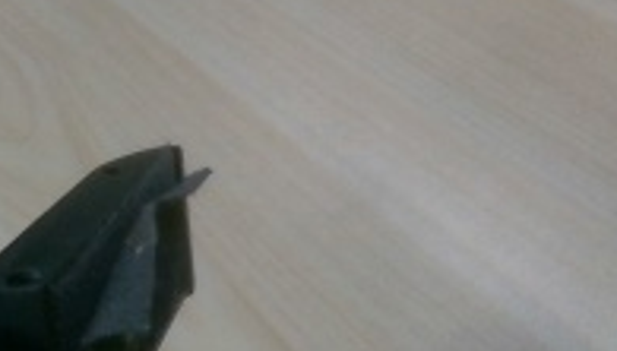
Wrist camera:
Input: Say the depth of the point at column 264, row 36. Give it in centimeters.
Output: Approx. 20.3 centimeters
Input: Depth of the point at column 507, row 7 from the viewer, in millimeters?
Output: Approx. 185 millimeters
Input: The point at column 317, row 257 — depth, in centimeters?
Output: Approx. 16.2 centimeters
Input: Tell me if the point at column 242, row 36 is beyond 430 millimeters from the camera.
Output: Nope
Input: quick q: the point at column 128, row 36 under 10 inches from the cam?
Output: Yep
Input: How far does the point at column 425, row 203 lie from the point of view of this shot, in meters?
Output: Approx. 0.161 meters
